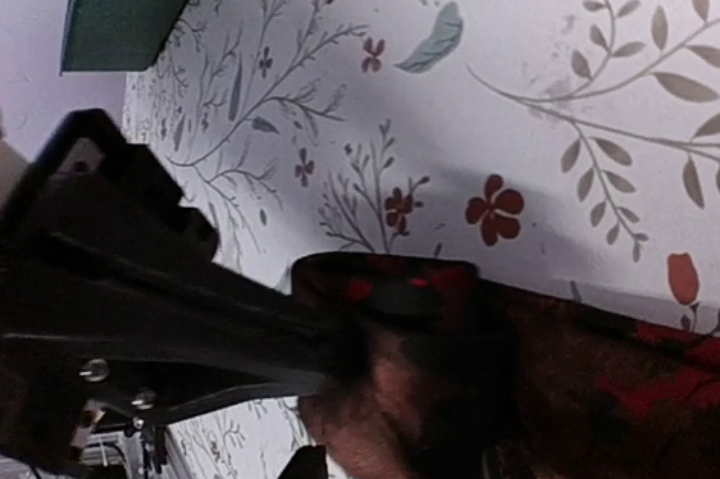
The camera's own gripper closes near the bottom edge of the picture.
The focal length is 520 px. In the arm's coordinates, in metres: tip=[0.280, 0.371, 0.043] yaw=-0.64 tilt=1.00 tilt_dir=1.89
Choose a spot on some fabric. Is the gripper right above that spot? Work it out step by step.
Fabric: pixel (339, 46)
Spot straight below the gripper: (420, 461)
Gap right in the image ≈ -0.070 m
Gap up in the image ≈ 0.111 m
Image right, in the arm's axes = (cos(yaw), sin(yaw)) = (cos(-0.64), sin(-0.64)) = (0.802, -0.597)
Image up, in the arm's axes = (-sin(yaw), cos(yaw)) = (0.597, 0.802)
Move = gap right · image right + gap up · image up = -0.070 · (0.802, -0.597) + 0.111 · (0.597, 0.802) = (0.010, 0.131) m
New position = tip + move = (0.280, 0.371) + (0.010, 0.131) = (0.290, 0.502) m
Distance to move = √(0.010² + 0.131²) = 0.131 m
Lined up (within 0.02 m)? 0.131 ≥ 0.02, so no
